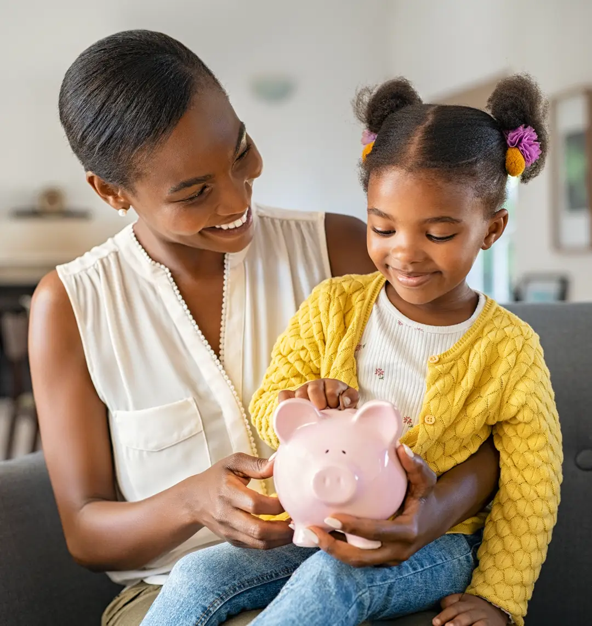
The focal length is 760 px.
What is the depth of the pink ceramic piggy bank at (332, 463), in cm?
94.9
